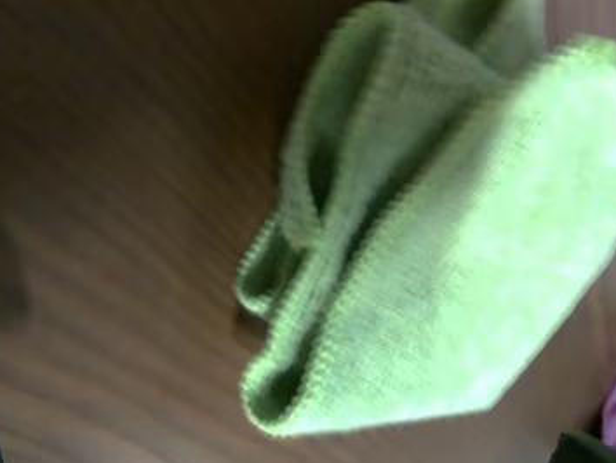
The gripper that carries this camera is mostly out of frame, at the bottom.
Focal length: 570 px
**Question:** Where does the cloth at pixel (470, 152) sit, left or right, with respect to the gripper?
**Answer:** Easy: right.

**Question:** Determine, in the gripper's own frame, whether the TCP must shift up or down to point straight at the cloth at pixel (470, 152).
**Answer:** You'd move up.

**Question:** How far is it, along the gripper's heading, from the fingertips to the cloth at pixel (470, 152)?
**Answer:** 0.057 meters forward.

